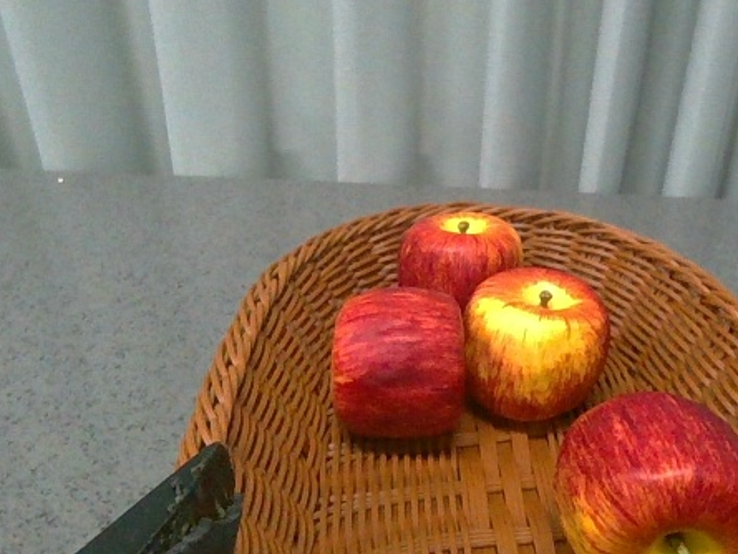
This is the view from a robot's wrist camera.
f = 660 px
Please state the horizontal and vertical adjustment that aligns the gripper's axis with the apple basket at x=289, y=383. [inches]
left by 3.1in, down by 4.5in

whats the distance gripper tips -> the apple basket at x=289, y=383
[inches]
roughly 8.7in

